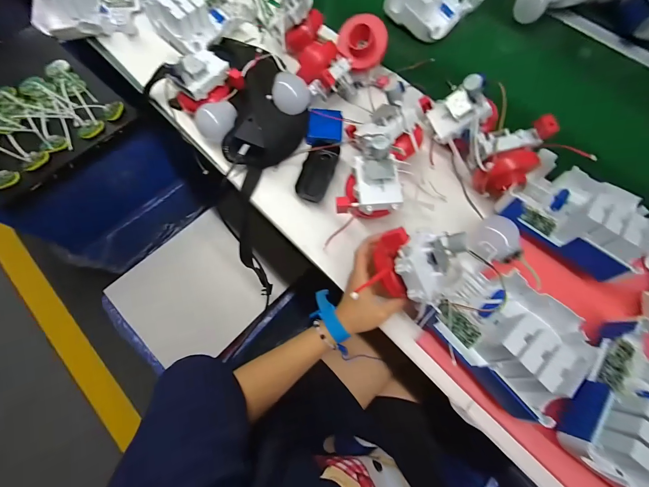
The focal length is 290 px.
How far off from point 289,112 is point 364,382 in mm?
495

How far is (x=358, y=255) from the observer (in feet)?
1.22

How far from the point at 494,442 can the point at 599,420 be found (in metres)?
0.11

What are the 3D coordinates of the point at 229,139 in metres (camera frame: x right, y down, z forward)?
(-0.156, -0.170, 0.474)

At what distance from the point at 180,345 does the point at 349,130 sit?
849 millimetres

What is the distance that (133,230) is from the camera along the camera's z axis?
100.1 centimetres

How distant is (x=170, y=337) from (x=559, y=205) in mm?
1040

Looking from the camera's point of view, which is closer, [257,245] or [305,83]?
[305,83]

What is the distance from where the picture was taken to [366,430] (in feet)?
1.59

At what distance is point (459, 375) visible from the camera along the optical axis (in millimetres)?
376

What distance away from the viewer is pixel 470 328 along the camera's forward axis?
38.3 centimetres

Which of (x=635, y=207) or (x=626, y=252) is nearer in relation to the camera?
(x=626, y=252)

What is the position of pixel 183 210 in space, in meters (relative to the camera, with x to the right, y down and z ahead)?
(-0.525, -0.124, 1.080)

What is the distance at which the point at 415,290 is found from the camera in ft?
1.09

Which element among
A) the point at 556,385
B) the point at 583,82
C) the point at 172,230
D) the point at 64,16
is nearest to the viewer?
the point at 556,385

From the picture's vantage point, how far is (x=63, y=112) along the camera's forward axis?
27.06 inches

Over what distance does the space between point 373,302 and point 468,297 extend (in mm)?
140

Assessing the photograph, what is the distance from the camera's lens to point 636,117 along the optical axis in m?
0.71

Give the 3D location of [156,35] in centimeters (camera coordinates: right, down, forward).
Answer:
(-35.0, -43.3, 60.4)

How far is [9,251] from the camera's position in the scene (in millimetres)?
1242

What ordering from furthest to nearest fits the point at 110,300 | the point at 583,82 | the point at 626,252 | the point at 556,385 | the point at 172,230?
the point at 172,230 > the point at 110,300 > the point at 583,82 > the point at 626,252 > the point at 556,385

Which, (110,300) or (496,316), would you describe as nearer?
(496,316)

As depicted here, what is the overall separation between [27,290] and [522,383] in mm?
1634
